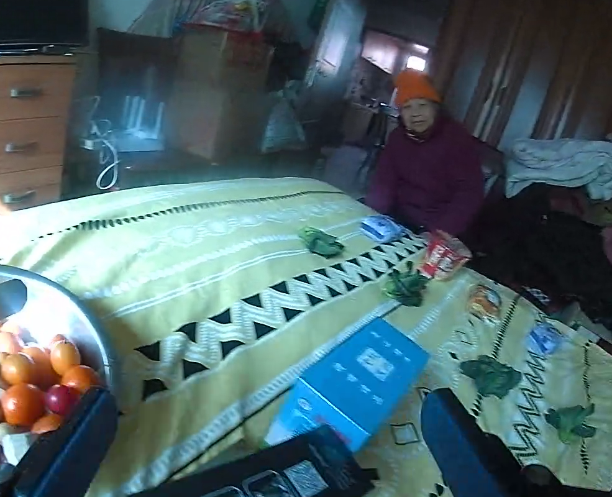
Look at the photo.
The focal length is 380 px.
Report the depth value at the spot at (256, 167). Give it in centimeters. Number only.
204.9
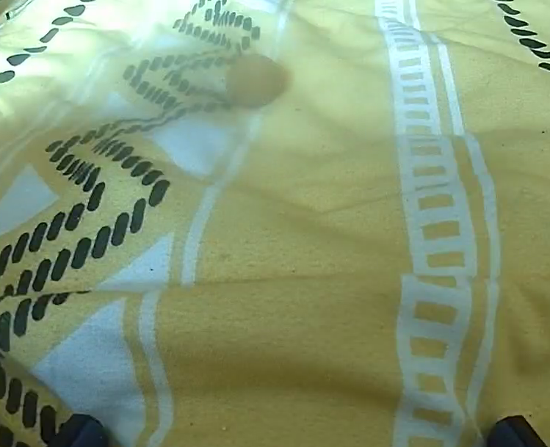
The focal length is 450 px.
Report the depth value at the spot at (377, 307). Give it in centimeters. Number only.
10.3
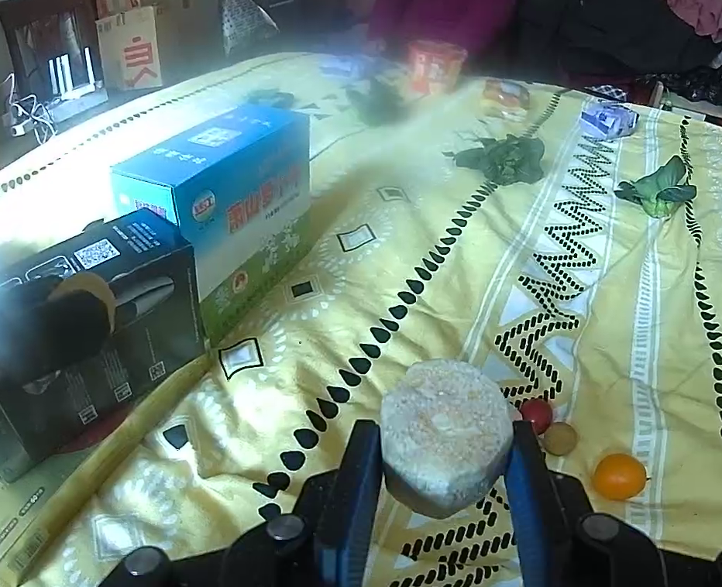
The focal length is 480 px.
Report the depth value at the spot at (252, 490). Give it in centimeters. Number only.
28.0
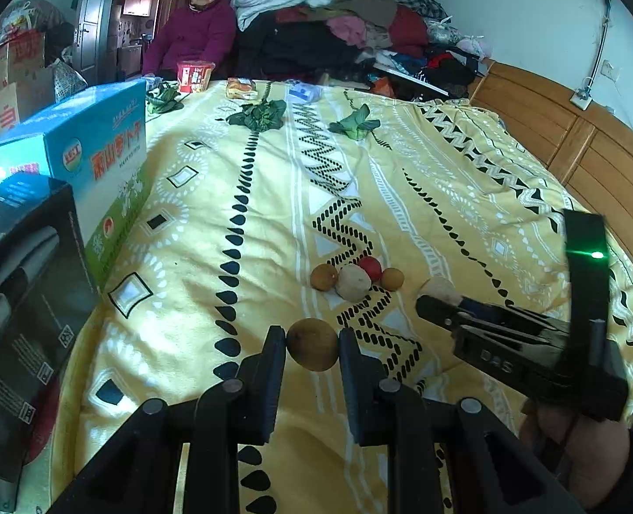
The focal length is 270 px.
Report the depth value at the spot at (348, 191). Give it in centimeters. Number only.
37.7
